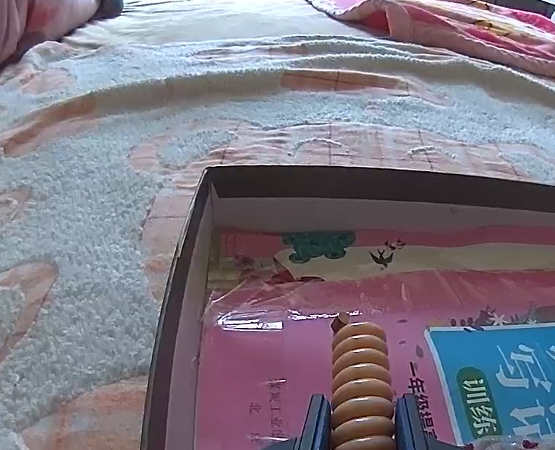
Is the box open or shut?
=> Open at the top
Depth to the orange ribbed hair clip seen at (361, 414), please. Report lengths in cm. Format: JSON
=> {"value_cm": 10.5}
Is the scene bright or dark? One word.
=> Bright
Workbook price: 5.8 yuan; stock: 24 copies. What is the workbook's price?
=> 5.8 yuan
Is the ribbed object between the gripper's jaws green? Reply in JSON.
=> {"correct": false, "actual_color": "orange-brown"}
